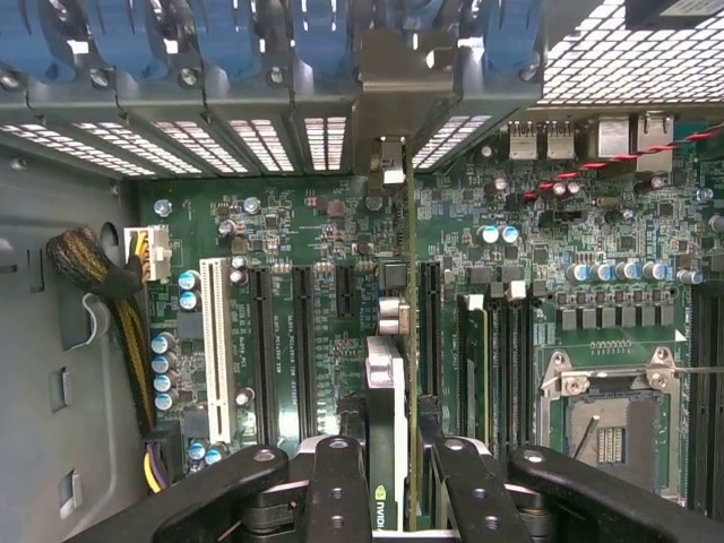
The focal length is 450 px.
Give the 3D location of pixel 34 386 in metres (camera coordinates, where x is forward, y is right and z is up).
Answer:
(0.143, -0.106, -0.035)

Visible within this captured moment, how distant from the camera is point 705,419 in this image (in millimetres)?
233

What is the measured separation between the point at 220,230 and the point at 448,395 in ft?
0.453

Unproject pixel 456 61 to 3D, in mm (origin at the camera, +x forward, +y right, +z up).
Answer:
(107, 23, 52)

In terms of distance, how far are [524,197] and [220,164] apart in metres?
0.139

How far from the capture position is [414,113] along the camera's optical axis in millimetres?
114

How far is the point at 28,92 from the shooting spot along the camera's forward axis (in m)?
0.101

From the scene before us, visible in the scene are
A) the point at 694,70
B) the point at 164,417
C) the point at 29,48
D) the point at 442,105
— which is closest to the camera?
the point at 29,48

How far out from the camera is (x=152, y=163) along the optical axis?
17.2cm

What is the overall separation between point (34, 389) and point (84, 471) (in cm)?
4.6

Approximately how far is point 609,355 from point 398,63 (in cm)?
19.7

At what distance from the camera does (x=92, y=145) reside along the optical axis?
5.45 inches

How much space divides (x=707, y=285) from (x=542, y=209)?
3.73 inches

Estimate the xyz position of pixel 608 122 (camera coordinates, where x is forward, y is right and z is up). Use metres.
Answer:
(0.194, 0.109, 0.068)

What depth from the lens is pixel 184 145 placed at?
0.144 meters

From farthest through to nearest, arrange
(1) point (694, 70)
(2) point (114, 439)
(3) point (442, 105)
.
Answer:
(2) point (114, 439) → (1) point (694, 70) → (3) point (442, 105)

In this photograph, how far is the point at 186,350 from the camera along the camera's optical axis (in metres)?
0.214

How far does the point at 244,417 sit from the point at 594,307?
185mm

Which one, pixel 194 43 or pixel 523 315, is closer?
pixel 194 43

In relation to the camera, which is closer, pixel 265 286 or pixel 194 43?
pixel 194 43

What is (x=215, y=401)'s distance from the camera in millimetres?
205

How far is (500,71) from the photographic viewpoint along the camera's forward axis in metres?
0.106

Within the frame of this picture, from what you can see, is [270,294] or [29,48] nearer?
[29,48]
